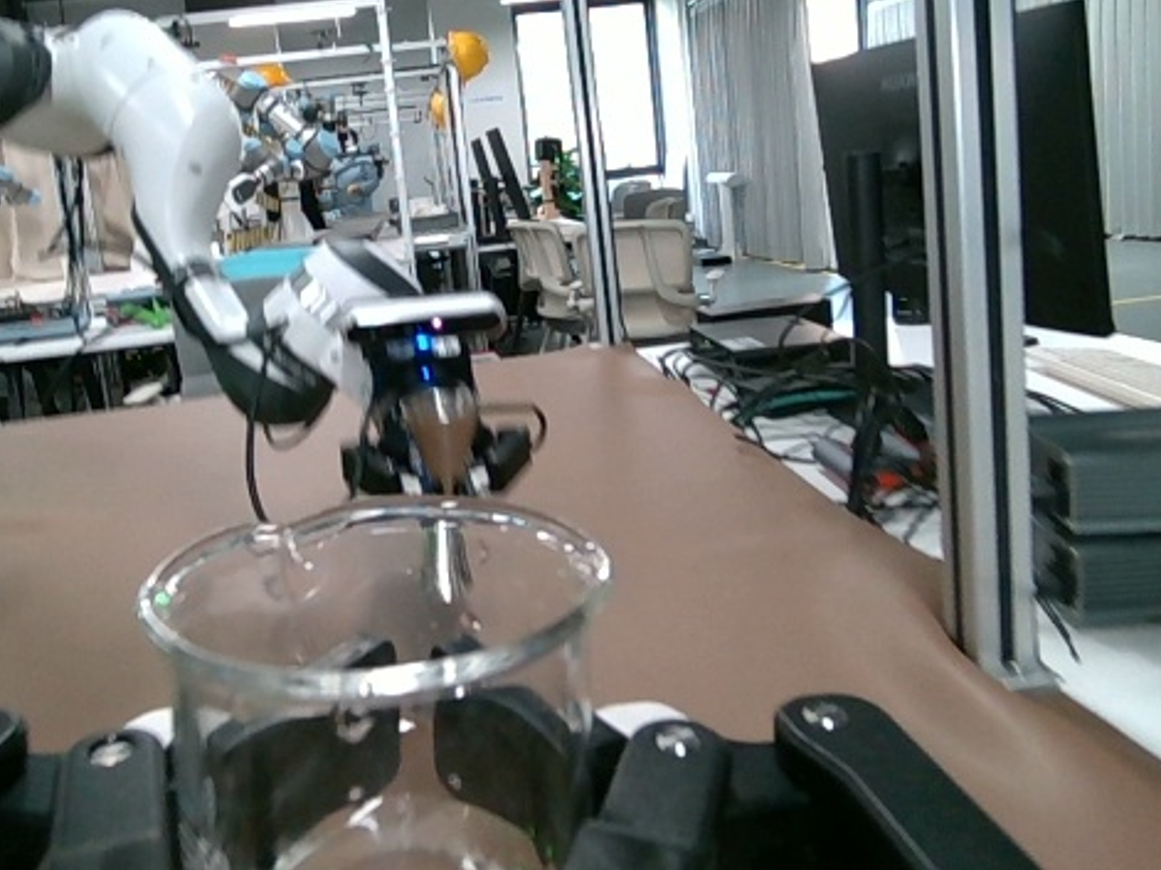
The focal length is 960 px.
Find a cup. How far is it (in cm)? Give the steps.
Location: (383, 718)
Opposite edges: (176, 695), (585, 695)
Apparent size = 585 − 176 = 409 px
Physical size ≈ 4.4 cm
Depth = focal length × physical size / apparent size = 960 × 4.4 / 409 = 10.3 cm
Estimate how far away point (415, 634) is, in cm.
12.9
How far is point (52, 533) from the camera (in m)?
1.073
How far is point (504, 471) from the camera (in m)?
0.700
